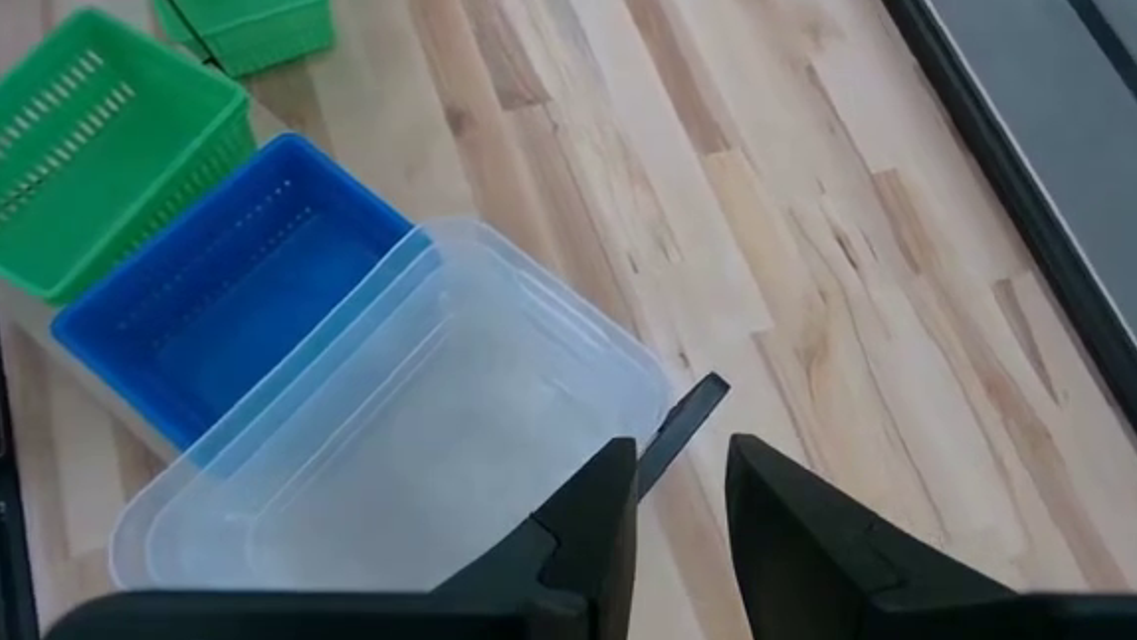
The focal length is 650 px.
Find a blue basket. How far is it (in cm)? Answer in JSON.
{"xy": [185, 327], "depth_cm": 37.0}
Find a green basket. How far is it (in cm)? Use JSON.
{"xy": [260, 30], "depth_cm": 45.2}
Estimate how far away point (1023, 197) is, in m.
0.52
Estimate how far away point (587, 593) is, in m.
0.06
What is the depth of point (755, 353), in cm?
46.6
